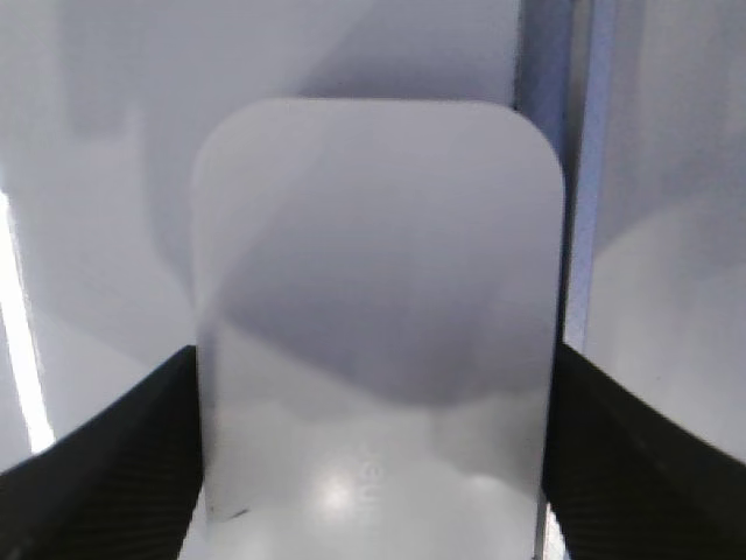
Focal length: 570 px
Find the left/right offset of the grey frame rail relative to the tips of the gripper.
(A) left: 4.9 centimeters
(B) right: 4.9 centimeters
(B) right: 4.9 centimeters
how much do we translate the arm in the plane at right angles to the fingers to target the eraser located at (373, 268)
(A) right: 0.0 centimeters, down: 3.1 centimeters
(B) right: 0.0 centimeters, up: 3.1 centimeters
(B) right: 0.0 centimeters, up: 3.1 centimeters
